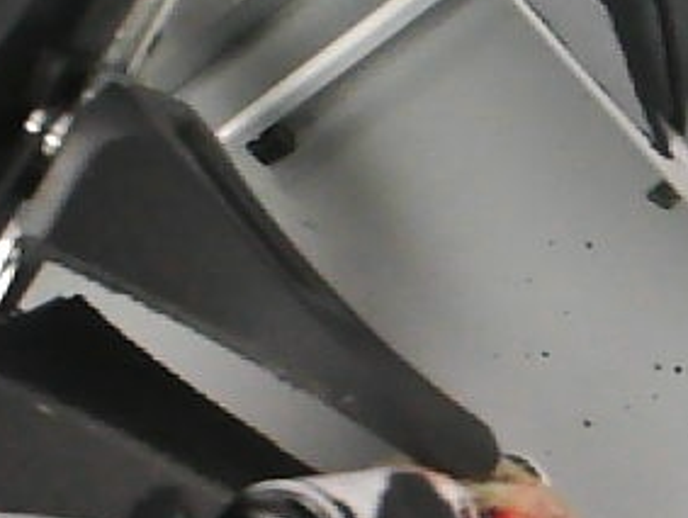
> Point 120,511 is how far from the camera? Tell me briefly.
Around 16.3 cm.
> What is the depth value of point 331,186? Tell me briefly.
131.7 cm, roughly.
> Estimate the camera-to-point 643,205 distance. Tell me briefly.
The depth is 118.8 cm.
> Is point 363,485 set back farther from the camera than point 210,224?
no
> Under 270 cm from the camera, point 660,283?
yes
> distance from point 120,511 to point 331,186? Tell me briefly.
Approximately 116.0 cm.
